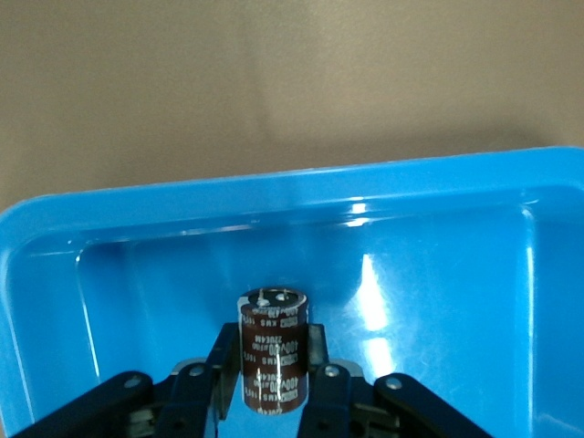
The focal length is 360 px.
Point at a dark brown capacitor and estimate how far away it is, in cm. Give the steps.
Position in the image: (272, 347)
Opposite edges: (273, 287), (273, 414)
Size in the image = 414 − 287 = 127 px
Physical size ≈ 5.1 cm
Depth = focal length × physical size ÷ size in the image = 360 × 5.1 ÷ 127 = 14.5 cm
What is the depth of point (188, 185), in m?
0.13
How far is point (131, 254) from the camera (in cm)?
16.4
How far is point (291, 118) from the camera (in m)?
0.16
